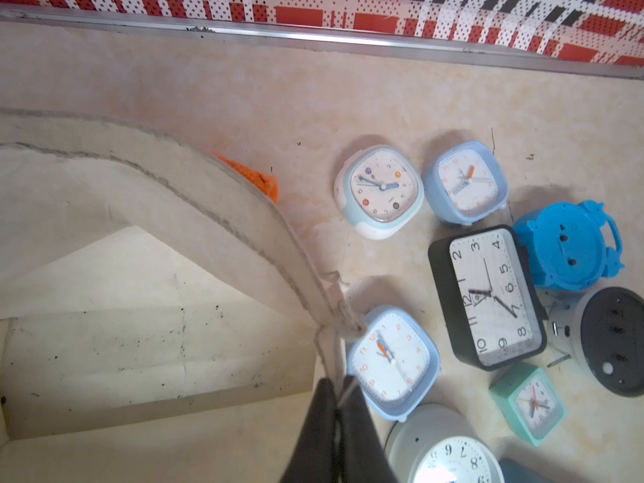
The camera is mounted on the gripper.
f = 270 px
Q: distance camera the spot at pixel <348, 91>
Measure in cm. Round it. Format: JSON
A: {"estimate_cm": 37}
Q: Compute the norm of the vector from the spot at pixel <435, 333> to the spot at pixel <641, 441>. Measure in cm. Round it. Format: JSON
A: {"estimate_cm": 32}
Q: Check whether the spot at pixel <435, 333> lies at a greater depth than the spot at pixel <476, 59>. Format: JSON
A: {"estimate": false}
